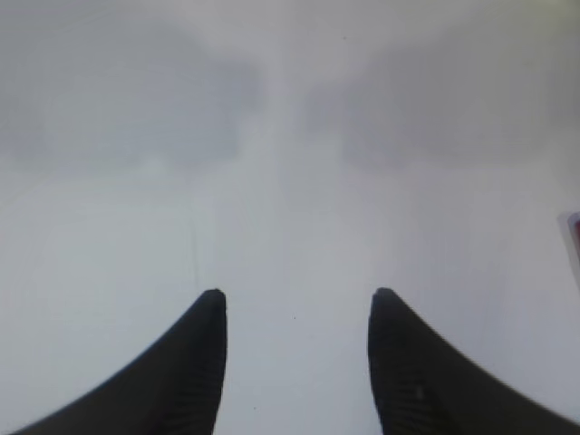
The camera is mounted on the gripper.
Given point (147, 356) and point (568, 323), the farther one from the lens is point (568, 323).
The direct distance between point (101, 104) and point (147, 356) works out to 6.1 in.
Point (101, 104) appears at a camera distance of 8.1 in.
The straight-line distance between point (568, 323) and point (85, 244) is 10.7 in.
Measured from the camera, point (470, 163) is 9.4 in away.
From the camera's viewpoint, the closer of point (429, 407) and point (198, 252) is point (429, 407).
From where the picture was taken, point (85, 244) is about 8.5 in away.
